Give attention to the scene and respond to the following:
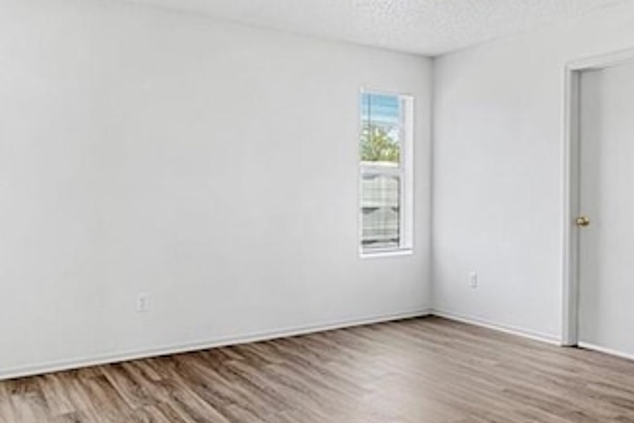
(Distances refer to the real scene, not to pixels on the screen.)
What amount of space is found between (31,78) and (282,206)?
209cm

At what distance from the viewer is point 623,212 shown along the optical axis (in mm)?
4301

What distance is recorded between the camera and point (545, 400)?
134 inches

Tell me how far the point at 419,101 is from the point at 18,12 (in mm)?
3524

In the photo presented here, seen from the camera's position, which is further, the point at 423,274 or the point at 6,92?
the point at 423,274

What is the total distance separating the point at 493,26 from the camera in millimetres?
4773

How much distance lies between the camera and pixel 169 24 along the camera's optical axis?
14.8 ft

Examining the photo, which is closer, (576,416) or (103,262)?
(576,416)

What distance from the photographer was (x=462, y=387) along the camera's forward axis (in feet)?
12.1

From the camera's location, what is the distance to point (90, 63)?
422 centimetres

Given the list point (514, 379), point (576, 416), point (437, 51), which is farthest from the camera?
point (437, 51)

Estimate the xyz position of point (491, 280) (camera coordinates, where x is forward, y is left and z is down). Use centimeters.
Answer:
(526, -158, 62)

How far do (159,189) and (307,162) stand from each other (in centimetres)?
133

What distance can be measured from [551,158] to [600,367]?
65.2 inches

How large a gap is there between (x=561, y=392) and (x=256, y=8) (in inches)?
132

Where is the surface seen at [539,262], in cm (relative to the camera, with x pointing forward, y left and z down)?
(480, -185, 42)

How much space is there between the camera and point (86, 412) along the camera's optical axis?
131 inches

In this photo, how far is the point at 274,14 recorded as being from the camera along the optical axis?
4.56 metres

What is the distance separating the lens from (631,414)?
3.17m

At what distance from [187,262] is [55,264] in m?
0.93

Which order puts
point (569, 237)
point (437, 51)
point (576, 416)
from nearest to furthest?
point (576, 416)
point (569, 237)
point (437, 51)

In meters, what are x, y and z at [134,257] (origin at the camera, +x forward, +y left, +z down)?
(4.40, 1.33, 0.33)
